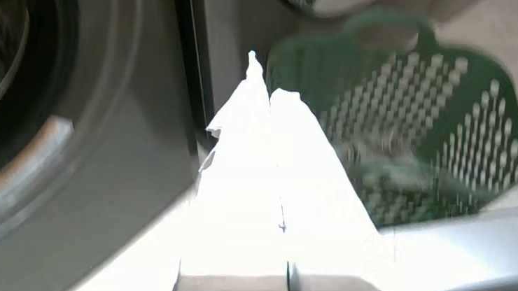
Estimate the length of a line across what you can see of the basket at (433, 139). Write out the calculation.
True size ≈ 34.6 cm
Opposite edges: (343, 24), (485, 204)
Size in pixels = √((485 - 343)² + (204 - 24)²) = 229 px
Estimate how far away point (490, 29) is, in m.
1.230
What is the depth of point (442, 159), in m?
0.858
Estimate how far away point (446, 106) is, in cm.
85.1
